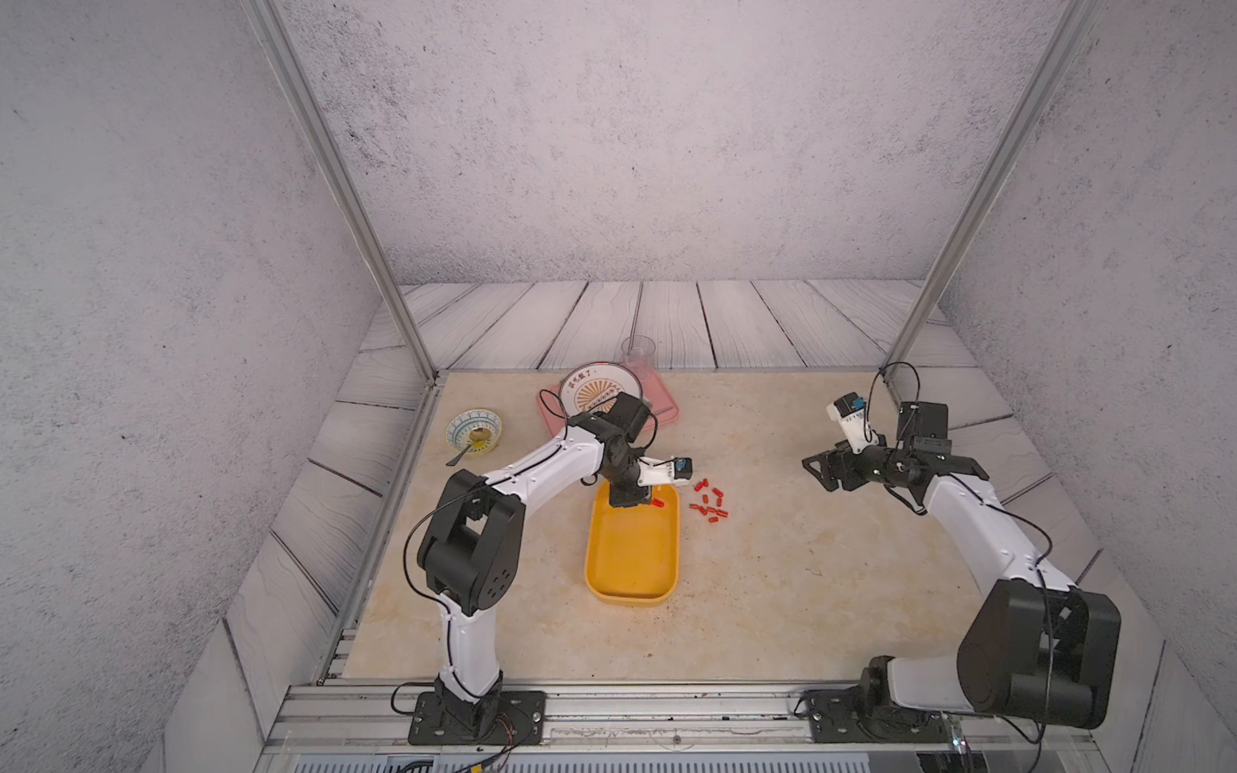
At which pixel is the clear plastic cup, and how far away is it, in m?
(638, 351), 1.223 m
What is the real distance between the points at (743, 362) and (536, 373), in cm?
53.5
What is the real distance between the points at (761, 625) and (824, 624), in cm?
10.8
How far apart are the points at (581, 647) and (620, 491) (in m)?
0.269
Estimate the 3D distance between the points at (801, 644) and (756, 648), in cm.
7.6
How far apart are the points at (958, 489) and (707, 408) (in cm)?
64.0
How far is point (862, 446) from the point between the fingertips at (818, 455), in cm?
10.4
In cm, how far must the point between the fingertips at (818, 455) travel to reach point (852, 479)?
10.6
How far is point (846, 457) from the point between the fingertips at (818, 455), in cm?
10.8
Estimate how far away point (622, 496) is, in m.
0.823
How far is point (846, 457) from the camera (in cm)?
76.3
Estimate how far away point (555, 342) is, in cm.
121.0
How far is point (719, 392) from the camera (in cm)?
119.3
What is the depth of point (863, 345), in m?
1.229
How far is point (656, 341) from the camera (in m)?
1.202
